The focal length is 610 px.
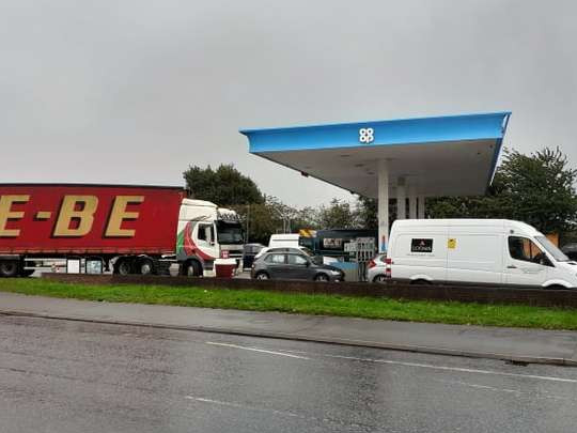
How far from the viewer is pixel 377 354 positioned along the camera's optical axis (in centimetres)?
1075

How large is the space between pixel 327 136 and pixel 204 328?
13627 mm

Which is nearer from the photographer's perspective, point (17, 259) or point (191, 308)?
point (191, 308)

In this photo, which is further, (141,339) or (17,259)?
(17,259)

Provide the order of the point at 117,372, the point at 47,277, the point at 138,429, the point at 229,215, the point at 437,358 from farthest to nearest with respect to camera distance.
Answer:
the point at 229,215 > the point at 47,277 > the point at 437,358 > the point at 117,372 > the point at 138,429

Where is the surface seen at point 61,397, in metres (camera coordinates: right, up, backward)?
(-2.72, -2.17, -7.13)

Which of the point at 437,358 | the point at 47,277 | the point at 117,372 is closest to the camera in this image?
the point at 117,372

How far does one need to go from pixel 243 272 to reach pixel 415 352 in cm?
2321

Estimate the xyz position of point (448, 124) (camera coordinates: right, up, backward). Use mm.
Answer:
(5944, 3420, -23021)

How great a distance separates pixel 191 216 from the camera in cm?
2862

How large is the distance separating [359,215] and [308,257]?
148 feet

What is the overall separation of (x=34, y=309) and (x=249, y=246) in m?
25.2

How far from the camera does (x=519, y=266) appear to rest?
17244 millimetres

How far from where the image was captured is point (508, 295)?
15.8 metres

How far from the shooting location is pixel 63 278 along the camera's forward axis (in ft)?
77.1

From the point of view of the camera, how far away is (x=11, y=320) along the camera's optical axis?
15.1 metres

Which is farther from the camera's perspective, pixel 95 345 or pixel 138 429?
pixel 95 345

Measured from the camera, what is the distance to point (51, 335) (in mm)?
12455

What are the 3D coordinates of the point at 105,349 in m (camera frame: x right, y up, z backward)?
(-3.29, -2.38, -10.73)

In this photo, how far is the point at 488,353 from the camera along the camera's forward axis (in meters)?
10.6

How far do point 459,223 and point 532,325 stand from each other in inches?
205

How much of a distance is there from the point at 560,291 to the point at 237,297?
28.1 ft

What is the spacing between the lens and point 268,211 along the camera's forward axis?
73.4 meters
